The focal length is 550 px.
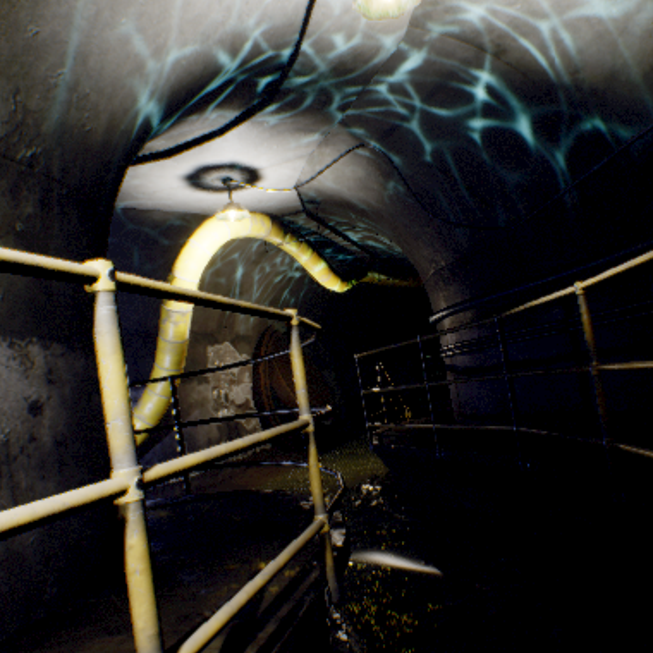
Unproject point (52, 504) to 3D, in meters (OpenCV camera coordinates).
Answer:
(-0.53, 0.35, 1.12)

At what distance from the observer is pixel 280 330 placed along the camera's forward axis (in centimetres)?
1335

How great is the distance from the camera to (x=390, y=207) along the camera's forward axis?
7.69 meters

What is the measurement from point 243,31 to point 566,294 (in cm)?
313

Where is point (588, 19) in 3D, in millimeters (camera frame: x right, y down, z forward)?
(1949, -2264, 3984)

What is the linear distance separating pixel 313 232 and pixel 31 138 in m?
7.56

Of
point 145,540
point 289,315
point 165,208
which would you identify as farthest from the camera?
point 165,208

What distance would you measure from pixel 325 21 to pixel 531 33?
5.48ft

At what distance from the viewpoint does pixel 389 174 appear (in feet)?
23.2

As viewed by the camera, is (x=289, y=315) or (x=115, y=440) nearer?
(x=115, y=440)

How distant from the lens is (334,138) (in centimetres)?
676

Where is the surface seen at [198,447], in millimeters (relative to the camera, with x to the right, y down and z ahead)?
(-2238, 2178, 9988)

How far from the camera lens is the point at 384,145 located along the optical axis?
261 inches

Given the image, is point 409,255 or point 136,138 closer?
point 136,138

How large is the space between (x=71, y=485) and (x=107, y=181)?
6.40 feet

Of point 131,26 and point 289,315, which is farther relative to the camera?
point 131,26

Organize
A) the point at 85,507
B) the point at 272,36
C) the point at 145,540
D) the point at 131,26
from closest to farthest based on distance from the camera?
the point at 85,507 < the point at 145,540 < the point at 131,26 < the point at 272,36

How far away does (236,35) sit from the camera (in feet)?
14.3

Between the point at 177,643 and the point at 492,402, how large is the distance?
5.50 metres

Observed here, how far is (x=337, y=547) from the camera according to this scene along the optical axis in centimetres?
295

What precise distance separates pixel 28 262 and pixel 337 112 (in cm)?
534

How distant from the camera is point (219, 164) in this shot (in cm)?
692

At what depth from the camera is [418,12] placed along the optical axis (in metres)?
4.66
